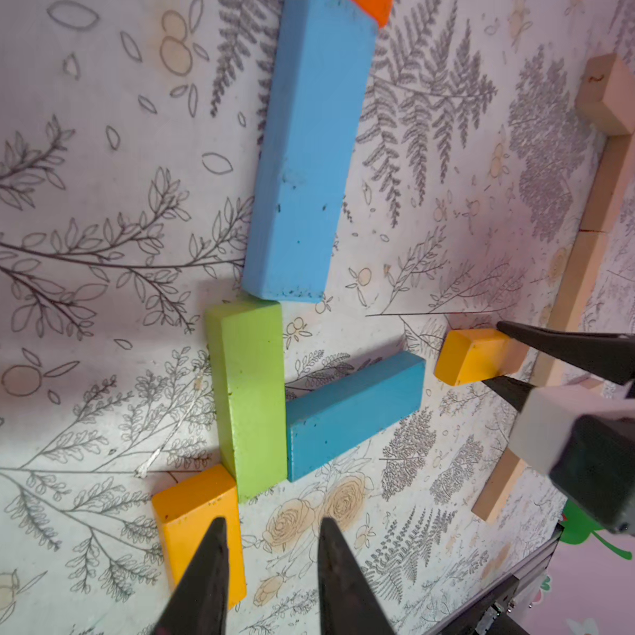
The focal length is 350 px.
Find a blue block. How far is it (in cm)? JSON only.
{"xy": [327, 29], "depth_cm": 10.3}
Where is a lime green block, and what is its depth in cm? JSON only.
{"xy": [245, 323], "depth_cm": 11.9}
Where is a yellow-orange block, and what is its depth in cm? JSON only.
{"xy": [482, 353], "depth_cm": 21.8}
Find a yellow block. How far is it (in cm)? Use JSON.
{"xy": [200, 499], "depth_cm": 12.8}
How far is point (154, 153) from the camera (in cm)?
10.0
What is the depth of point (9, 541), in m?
0.11
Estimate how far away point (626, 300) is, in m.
0.43
